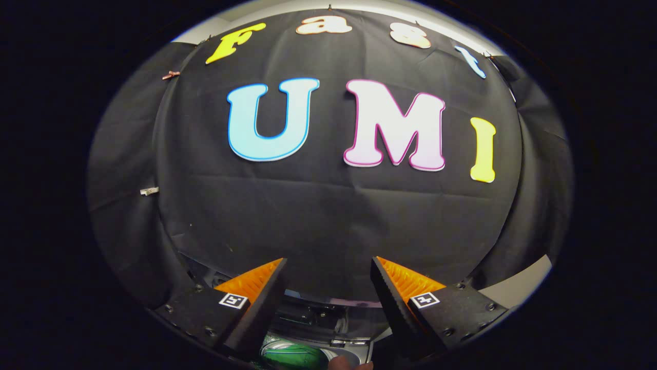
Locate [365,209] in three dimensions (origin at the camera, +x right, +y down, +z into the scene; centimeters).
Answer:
(10.8, 6.7, 54.3)

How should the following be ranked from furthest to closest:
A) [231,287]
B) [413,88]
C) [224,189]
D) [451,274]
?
[451,274] > [224,189] > [413,88] > [231,287]

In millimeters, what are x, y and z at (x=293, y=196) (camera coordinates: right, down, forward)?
(-127, 15, 537)

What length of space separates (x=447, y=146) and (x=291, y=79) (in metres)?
0.601

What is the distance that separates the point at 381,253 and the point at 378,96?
2.060 feet

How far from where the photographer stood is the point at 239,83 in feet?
1.394

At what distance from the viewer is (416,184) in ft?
1.696

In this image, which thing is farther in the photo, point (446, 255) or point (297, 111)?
point (446, 255)

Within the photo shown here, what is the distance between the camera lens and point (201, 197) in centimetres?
54.5

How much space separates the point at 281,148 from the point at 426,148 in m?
0.480

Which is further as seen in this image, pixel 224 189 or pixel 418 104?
pixel 224 189

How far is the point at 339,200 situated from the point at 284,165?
0.714 feet

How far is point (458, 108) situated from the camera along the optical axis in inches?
16.78

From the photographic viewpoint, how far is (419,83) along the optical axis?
41.5 centimetres

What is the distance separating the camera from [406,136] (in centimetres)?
47.8

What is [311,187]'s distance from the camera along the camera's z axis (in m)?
0.529

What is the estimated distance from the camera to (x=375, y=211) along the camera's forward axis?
542 millimetres

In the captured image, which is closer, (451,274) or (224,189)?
(224,189)

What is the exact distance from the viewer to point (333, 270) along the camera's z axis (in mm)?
601

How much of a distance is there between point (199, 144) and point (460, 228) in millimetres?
1142

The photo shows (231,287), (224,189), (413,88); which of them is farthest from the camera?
(224,189)

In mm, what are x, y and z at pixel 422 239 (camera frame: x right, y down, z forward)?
(345, 211, 562)

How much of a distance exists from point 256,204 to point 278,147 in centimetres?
23.8
